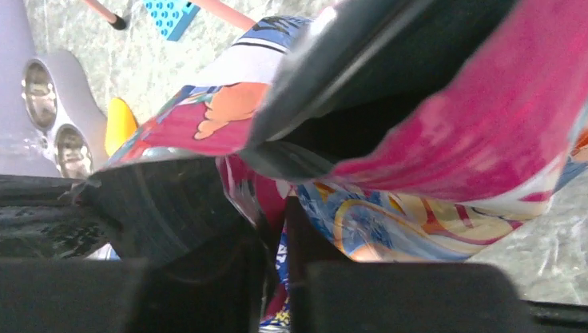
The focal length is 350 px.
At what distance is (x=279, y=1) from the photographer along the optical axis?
37.9 centimetres

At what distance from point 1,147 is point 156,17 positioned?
1.611 feet

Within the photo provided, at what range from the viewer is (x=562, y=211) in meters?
0.277

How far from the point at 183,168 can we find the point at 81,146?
0.661 metres

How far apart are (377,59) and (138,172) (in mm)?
56

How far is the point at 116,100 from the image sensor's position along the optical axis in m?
0.581

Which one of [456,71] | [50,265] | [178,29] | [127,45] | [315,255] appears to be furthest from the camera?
[127,45]

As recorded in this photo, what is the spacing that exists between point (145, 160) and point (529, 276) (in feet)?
1.111

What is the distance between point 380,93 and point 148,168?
52 millimetres

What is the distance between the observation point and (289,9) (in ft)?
1.229

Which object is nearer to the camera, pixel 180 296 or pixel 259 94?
pixel 180 296

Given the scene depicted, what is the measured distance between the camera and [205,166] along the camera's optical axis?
0.278ft

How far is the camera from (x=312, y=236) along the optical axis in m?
0.095

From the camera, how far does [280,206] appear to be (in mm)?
125

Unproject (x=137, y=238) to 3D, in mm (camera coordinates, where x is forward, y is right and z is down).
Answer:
(89, -41, 19)

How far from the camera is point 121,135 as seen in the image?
556 mm

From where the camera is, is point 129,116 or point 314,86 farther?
point 129,116

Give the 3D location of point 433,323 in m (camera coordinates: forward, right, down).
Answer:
(0.030, 0.012, 0.013)

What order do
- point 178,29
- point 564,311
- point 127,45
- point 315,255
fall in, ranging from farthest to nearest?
point 127,45, point 178,29, point 564,311, point 315,255

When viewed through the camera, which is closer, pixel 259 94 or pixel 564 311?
pixel 259 94

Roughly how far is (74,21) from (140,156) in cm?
70.9

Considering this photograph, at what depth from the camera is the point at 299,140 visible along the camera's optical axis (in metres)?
0.069

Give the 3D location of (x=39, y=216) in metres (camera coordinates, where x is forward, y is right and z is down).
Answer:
(0.077, -0.057, 0.011)
